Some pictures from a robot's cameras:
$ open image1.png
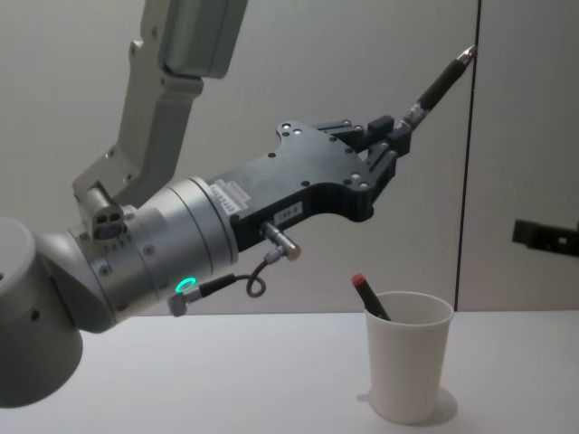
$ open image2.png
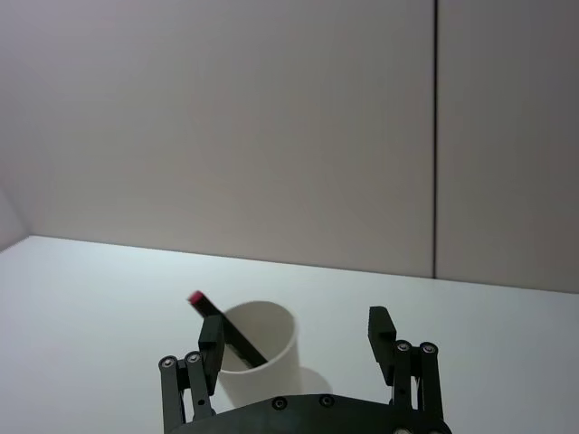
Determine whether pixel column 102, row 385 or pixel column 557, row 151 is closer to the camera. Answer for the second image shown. pixel column 557, row 151
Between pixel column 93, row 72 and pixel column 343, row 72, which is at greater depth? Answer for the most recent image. pixel column 93, row 72
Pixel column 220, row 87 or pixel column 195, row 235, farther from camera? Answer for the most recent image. pixel column 195, row 235
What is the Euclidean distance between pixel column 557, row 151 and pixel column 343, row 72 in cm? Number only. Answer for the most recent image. 24.8
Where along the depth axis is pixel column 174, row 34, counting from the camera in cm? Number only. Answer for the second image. 46.8
